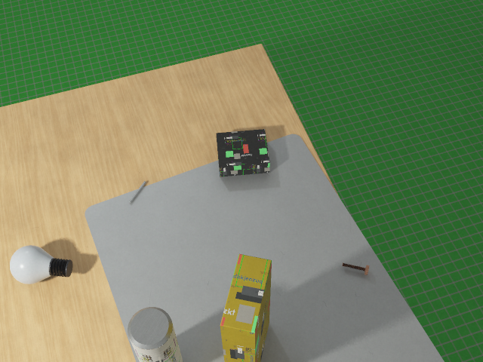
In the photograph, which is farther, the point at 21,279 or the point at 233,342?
the point at 21,279

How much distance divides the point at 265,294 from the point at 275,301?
0.597ft

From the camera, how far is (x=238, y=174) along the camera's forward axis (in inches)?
40.55

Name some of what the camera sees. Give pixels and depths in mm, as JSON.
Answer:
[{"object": "can", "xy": [154, 336], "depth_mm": 737}, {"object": "bulb", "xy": [37, 265], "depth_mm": 894}]

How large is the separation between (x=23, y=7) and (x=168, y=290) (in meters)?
2.06

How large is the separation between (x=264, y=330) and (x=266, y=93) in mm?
474

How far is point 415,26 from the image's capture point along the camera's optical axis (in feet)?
8.21

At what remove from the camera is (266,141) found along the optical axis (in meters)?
1.04

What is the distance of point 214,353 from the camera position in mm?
862

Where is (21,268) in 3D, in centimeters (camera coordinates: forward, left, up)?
(88.8, 30.8, -12.2)

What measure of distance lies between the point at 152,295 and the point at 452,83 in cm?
175.0

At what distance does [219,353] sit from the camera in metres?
0.86

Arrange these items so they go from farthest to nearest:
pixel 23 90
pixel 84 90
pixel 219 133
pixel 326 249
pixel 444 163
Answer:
pixel 23 90
pixel 444 163
pixel 84 90
pixel 219 133
pixel 326 249

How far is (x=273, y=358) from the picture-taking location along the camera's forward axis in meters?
0.86

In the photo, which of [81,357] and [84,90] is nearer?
[81,357]

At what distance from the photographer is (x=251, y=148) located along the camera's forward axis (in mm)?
1028

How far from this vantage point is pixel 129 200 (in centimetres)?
100.3

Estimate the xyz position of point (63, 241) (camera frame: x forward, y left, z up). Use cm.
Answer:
(96.9, 27.2, -9.3)
